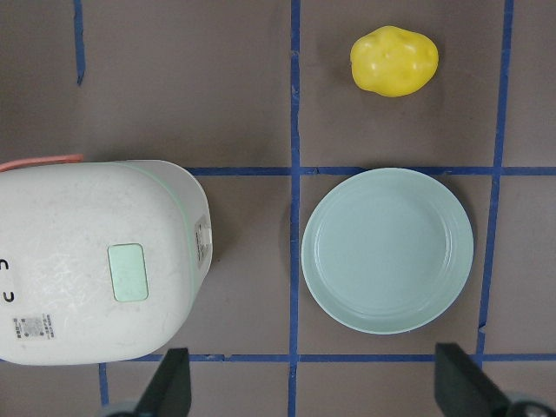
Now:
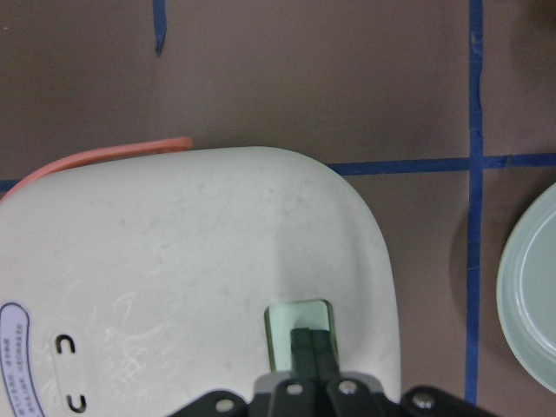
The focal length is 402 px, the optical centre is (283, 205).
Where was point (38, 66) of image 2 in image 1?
out of view
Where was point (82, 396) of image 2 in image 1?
[11, 292]
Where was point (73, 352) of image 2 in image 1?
[7, 268]
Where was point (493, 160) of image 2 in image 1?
[306, 169]
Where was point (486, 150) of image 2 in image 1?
[302, 163]
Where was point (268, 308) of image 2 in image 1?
[108, 247]
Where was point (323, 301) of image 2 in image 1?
[138, 244]
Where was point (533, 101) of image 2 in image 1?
[332, 132]
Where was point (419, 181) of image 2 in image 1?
[258, 181]
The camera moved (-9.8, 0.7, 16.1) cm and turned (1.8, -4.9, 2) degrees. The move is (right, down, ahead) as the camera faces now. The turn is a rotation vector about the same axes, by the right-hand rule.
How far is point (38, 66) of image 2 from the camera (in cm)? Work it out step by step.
Match in image 1: out of view, so can't triangulate
Depth ~ 33.6 cm
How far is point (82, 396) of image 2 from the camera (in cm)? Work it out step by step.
Match in image 1: (11, 292)
Lens distortion: small
Without the rotation = (11, 292) rotated by (-1.8, 4.9, -2) degrees = (60, 309)
Shift in y = 309 - 396 = -87 px
Pixels from centre = 309 - 205 = 104 px
Depth = (focal length * move down - pixels from centre * move ahead) / shift = (402 * 0.7 - 104 * 16.1) / (-87) = (281.4 - 1674.4) / (-87) = -1393 / (-87) = 16.0 cm
